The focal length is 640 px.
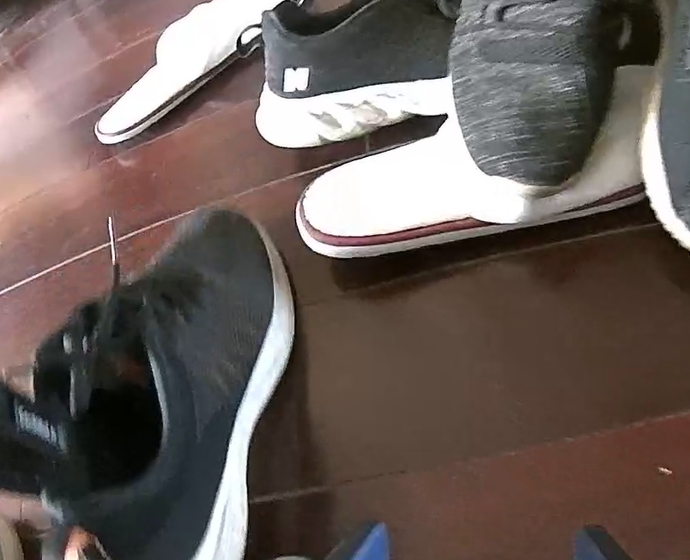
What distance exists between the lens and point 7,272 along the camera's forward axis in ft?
1.904

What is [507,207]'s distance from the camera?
333 mm

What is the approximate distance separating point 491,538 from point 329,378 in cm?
13.0

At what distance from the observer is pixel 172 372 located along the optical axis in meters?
0.310

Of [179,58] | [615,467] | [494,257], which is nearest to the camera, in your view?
[615,467]

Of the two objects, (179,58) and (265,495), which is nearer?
(265,495)

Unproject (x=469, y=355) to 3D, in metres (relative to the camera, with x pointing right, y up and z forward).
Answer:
(0.066, -0.040, 0.334)

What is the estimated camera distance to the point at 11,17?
1182 mm

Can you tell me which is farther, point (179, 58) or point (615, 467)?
point (179, 58)

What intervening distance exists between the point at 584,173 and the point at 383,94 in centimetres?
16.3

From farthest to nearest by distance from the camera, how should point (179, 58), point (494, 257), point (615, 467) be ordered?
point (179, 58)
point (494, 257)
point (615, 467)

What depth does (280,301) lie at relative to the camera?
37.1 centimetres

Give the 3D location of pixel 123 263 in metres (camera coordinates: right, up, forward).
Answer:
(-0.181, 0.018, 0.503)

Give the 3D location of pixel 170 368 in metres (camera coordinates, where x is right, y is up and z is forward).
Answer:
(-0.088, -0.041, 0.311)

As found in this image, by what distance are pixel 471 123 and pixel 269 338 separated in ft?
0.517

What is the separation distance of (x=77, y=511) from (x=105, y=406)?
60 mm

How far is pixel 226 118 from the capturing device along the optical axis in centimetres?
56.2

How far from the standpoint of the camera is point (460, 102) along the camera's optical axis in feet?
1.046

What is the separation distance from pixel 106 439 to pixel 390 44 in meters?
0.292

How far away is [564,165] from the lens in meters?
0.315

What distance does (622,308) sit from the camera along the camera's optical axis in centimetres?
31.7

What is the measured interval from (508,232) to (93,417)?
0.251 meters
